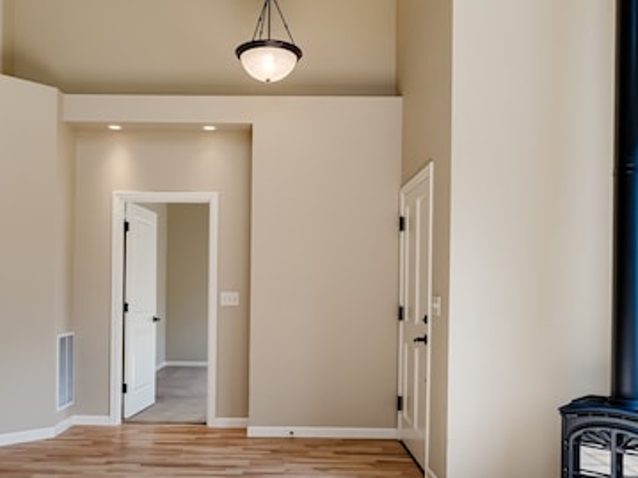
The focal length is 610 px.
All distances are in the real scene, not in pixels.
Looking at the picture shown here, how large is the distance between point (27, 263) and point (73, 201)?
0.90 m

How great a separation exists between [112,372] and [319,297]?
2.11 meters

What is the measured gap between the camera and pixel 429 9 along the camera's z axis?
4.55 m

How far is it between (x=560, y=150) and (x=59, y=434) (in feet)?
15.1

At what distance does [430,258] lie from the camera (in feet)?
14.0

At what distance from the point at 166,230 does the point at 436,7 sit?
7.56 meters

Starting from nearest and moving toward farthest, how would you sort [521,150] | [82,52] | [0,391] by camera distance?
[521,150] < [0,391] < [82,52]

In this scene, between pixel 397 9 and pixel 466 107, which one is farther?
pixel 397 9

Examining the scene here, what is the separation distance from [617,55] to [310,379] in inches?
133

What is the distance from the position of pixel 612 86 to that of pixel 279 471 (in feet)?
10.9

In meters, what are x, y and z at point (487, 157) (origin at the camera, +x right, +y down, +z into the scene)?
(1.02, -0.48, 3.81)

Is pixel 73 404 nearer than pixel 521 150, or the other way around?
pixel 521 150

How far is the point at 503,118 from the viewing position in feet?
12.6

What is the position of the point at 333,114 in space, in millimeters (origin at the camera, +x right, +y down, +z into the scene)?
(115, -1092, 5539)

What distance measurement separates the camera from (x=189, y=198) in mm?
5816

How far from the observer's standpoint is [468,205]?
379 centimetres

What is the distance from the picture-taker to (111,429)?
17.8ft

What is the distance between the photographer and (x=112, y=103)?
545 cm

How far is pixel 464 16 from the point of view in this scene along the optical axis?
12.7ft

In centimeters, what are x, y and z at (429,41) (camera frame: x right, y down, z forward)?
(77, -139, 453)

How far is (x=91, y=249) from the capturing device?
5.71 metres

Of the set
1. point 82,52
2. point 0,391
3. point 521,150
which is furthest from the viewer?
point 82,52

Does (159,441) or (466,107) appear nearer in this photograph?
(466,107)
